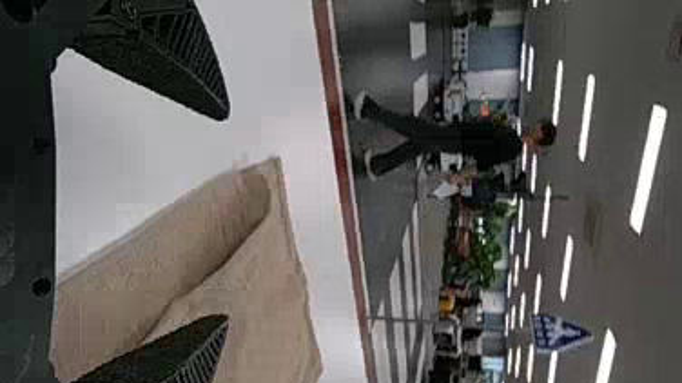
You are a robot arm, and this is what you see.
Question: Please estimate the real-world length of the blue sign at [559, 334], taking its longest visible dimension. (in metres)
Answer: 0.5m.

